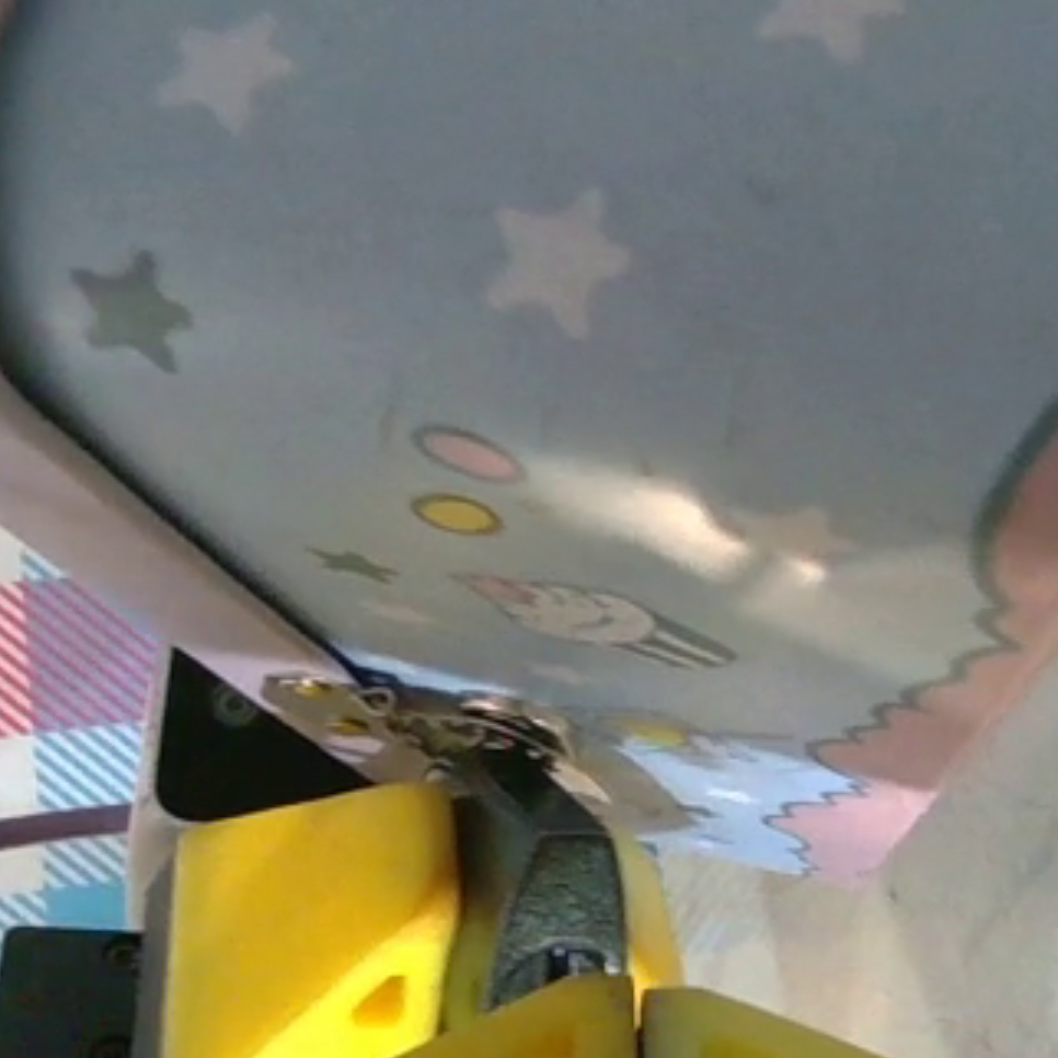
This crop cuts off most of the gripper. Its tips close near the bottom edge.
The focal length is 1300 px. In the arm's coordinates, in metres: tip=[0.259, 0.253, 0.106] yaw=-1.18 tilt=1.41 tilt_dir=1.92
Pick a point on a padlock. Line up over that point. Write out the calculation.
Padlock: pixel (402, 714)
Where the gripper would land: right of the image
Offset right in the image ≈ -0.033 m
Offset up in the image ≈ 0.010 m
Image right, in the arm's axes = (cos(yaw), sin(yaw)) = (cos(-1.18), sin(-1.18)) = (0.381, -0.925)
Image up, in the arm's axes = (-sin(yaw), cos(yaw)) = (0.925, 0.381)
Move = offset right * image right + offset up * image up = -0.033 * (0.381, -0.925) + 0.010 * (0.925, 0.381) = (-0.003, 0.034) m
New position = tip + move = (0.259, 0.253) + (-0.003, 0.034) = (0.256, 0.287) m
Distance to move = sqrt((-0.003)^2 + 0.034^2) = 0.034 m
Lined up before the move (within 0.02 m)? 0.034 >= 0.02, so no
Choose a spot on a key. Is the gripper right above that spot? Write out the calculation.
Key: pixel (560, 905)
Where the gripper would land: right of the image
Offset right in the image ≈ -0.021 m
Offset up in the image ≈ -0.003 m
Image right, in the arm's axes = (cos(yaw), sin(yaw)) = (cos(-1.18), sin(-1.18)) = (0.381, -0.925)
Image up, in the arm's axes = (-sin(yaw), cos(yaw)) = (0.925, 0.381)
Move = offset right * image right + offset up * image up = -0.021 * (0.381, -0.925) + (-0.003) * (0.925, 0.381) = (-0.011, 0.018) m
New position = tip + move = (0.259, 0.253) + (-0.011, 0.018) = (0.248, 0.271) m
Distance to move = sqrt((-0.011)^2 + 0.018^2) = 0.021 m
Lined up (within 0.02 m)? 0.021 >= 0.02, so no
